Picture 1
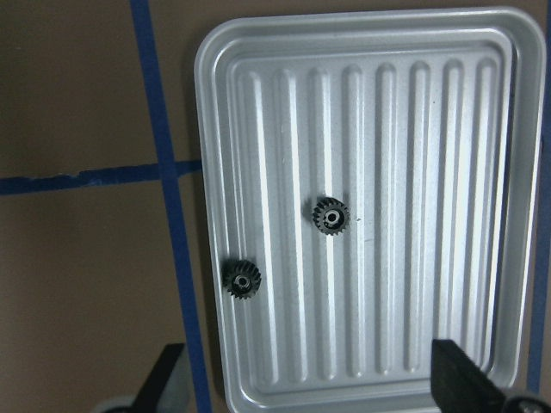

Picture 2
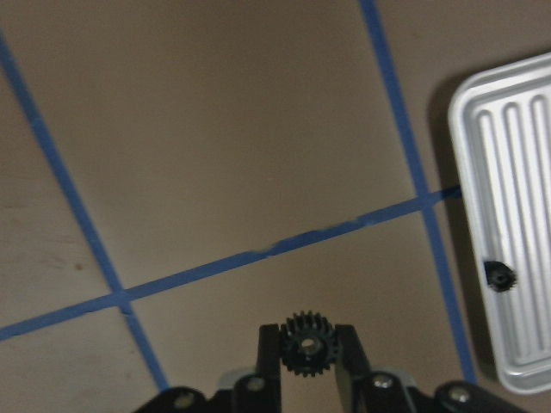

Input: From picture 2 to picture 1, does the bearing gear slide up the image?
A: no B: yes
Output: B
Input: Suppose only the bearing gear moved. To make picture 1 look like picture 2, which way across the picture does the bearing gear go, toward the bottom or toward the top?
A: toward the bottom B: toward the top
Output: A
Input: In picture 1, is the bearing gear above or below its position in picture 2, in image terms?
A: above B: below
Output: A
